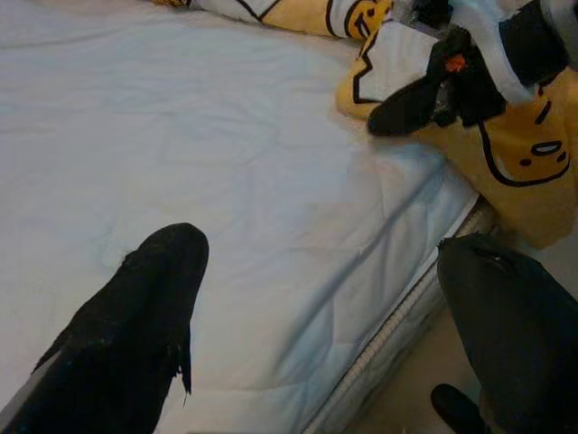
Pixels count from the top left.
**Looking at this photo, what's the depth of point [168, 37]? [mm]**
492 millimetres.

**Checking: how far is point [323, 240] from my camera right now? [mm]**
305 millimetres.

**Less than 1000 millimetres between the lens and point [37, 30]?**
Yes.

**Tell me the distance from the camera to point [194, 421]. [mm]**
247 millimetres.

**How far is point [234, 155] from me, looking through this camera? [mm]**
361 millimetres.

**Give an estimate of the distance between point [194, 421] and point [76, 39]. [mm]**
533 millimetres.

**I need the actual distance from point [168, 37] to point [442, 403], not the on-screen one. [mm]**
852 millimetres.

